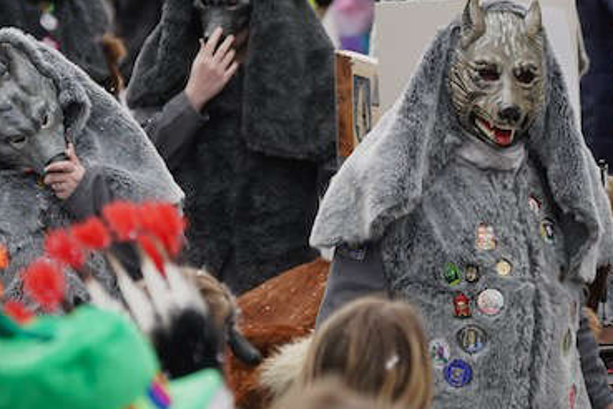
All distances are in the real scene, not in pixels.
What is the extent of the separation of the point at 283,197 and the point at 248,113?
15.4 inches

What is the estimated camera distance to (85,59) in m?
18.0

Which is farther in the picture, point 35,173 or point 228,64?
point 228,64

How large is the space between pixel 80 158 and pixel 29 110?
326 mm

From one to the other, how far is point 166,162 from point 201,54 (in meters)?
0.38

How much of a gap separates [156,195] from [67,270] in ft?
2.97

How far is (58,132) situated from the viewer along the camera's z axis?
12324mm

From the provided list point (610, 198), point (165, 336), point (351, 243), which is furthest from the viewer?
point (610, 198)

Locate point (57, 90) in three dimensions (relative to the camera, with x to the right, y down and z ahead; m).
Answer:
(-0.68, -0.31, 12.47)

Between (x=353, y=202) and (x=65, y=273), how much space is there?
1.09 metres

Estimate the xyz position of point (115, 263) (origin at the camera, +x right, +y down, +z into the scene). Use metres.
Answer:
(-0.35, 0.11, 8.35)

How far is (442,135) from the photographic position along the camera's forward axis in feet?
36.4

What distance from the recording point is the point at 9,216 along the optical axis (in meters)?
12.2

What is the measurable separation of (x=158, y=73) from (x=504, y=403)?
455cm

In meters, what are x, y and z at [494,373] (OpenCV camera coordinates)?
(0.45, 0.41, 10.94)

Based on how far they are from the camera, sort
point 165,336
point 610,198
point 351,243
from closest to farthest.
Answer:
point 165,336, point 351,243, point 610,198

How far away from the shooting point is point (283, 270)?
15303 mm

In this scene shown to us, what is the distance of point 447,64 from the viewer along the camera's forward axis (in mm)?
11139

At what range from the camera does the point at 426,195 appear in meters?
11.0

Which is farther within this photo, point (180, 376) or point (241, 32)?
point (241, 32)

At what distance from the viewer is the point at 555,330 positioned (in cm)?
1102

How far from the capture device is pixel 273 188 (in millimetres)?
15252

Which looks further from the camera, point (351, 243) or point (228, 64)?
point (228, 64)
